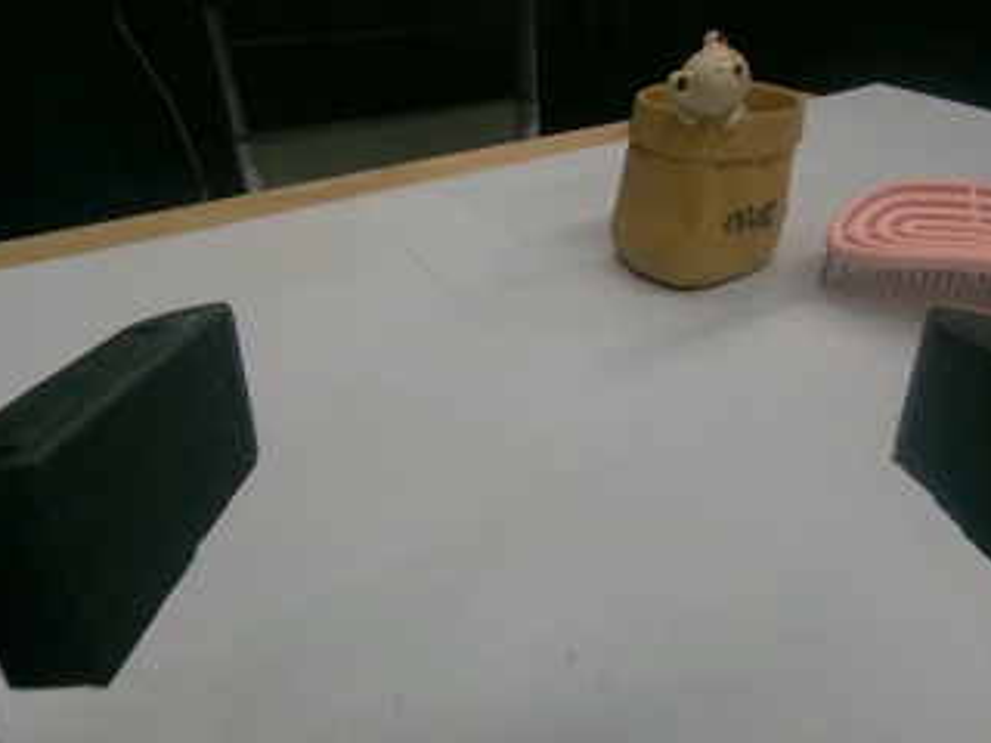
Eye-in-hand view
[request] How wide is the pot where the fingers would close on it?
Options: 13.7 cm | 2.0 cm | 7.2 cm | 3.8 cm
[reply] 7.2 cm
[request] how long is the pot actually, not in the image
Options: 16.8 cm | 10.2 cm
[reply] 10.2 cm
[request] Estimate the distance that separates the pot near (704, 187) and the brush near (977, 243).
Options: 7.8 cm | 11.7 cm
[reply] 11.7 cm
